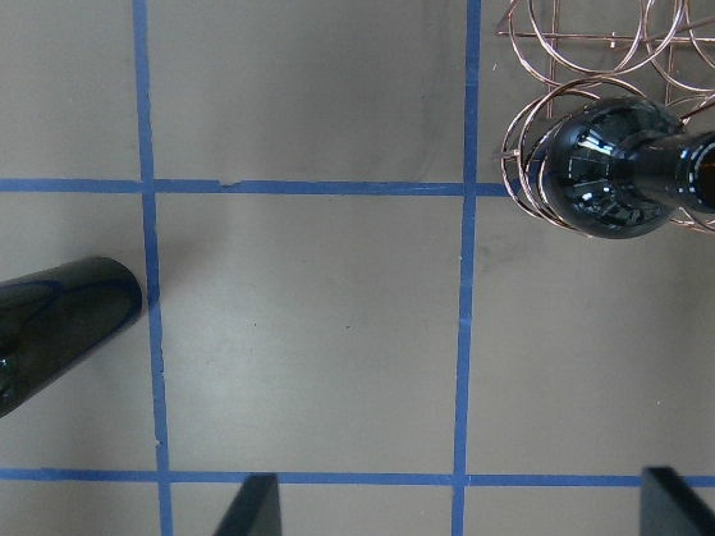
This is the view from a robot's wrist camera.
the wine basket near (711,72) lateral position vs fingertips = Right: 21 cm.
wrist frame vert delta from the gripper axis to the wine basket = Up: 17 cm.
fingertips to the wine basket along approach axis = 29 cm.
